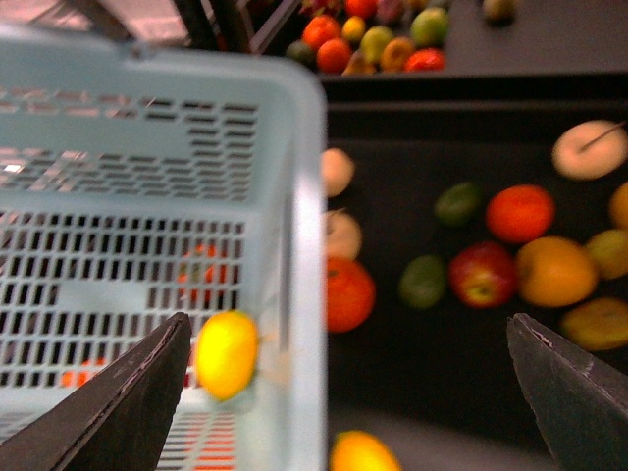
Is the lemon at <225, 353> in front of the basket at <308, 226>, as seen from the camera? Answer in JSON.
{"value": false}

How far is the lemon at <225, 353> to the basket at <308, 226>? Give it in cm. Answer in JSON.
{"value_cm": 16}

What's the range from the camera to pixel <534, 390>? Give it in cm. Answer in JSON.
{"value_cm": 9}

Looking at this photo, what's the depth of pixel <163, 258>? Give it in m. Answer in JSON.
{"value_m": 0.38}

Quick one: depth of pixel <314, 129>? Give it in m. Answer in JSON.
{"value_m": 0.23}

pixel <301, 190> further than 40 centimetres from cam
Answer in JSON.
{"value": false}

